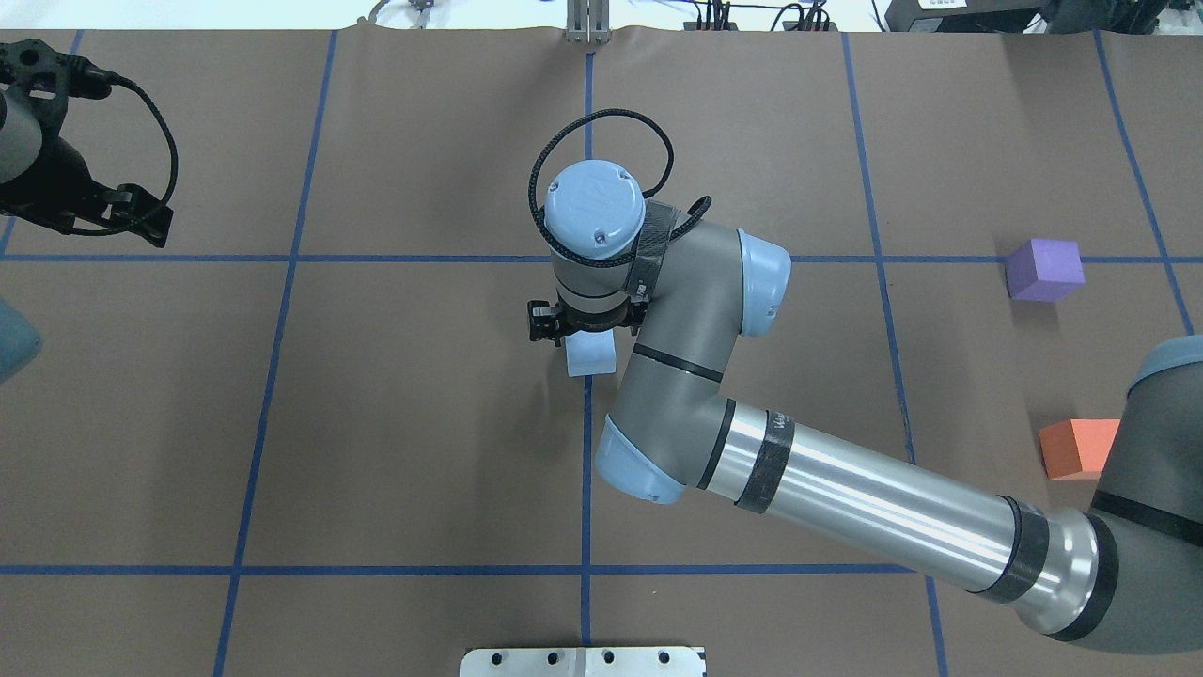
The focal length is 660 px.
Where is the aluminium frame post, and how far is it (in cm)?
(587, 21), 99.2 cm
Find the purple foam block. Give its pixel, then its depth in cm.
(1044, 271), 83.3 cm
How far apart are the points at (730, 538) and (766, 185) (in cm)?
49.2
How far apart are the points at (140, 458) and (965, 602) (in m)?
0.986
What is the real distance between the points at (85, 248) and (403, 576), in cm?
63.2
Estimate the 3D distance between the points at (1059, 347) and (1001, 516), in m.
0.510
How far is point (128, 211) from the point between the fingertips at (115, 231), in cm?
12.1
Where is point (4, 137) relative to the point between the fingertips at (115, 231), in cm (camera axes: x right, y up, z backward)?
6.4, 3.7, 19.4
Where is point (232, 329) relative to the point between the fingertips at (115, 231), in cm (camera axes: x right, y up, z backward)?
1.5, -9.7, -18.5
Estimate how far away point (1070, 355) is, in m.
0.854
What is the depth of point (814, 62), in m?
1.025
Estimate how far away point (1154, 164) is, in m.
0.972
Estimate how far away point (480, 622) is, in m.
0.735
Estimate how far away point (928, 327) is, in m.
0.865
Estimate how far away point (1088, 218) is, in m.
0.933
